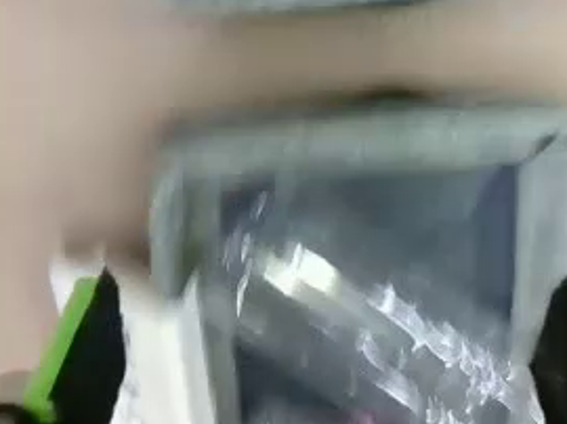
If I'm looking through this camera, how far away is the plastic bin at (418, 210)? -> 403 millimeters.
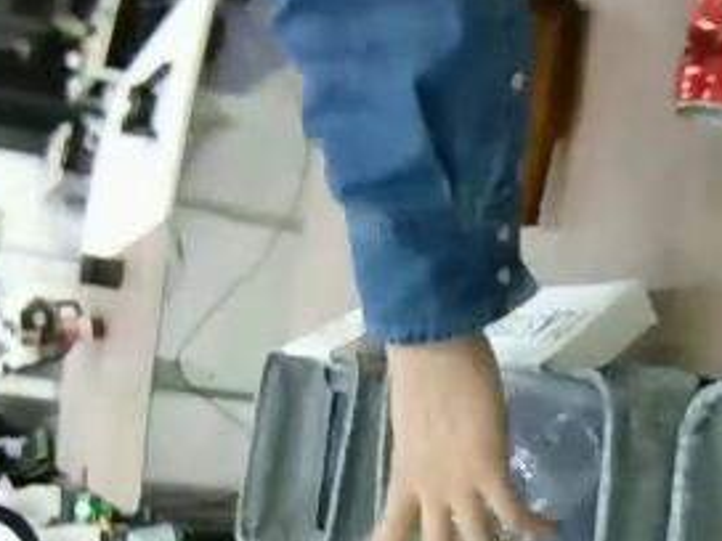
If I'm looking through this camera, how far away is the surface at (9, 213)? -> 5489 millimeters.
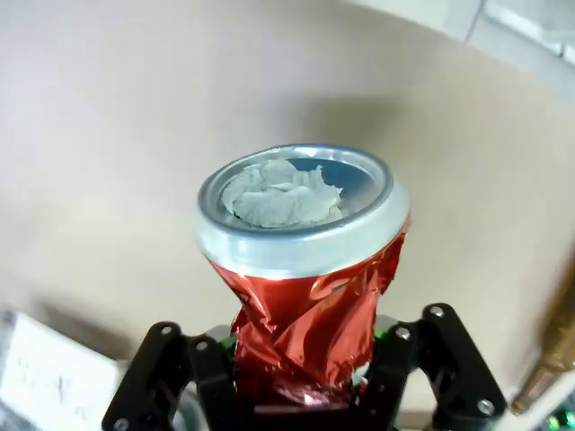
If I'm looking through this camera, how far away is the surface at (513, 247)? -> 184 millimeters.
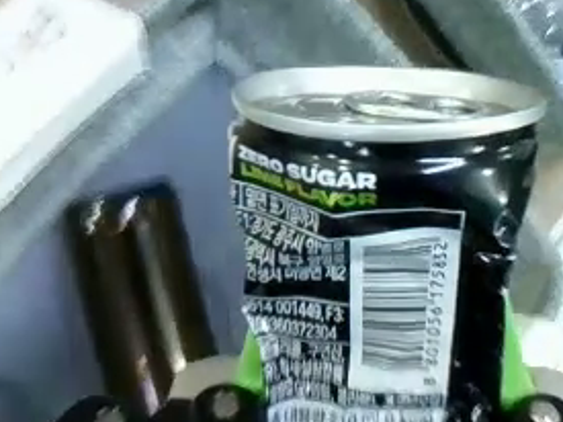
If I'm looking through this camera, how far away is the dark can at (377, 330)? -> 109 millimeters.
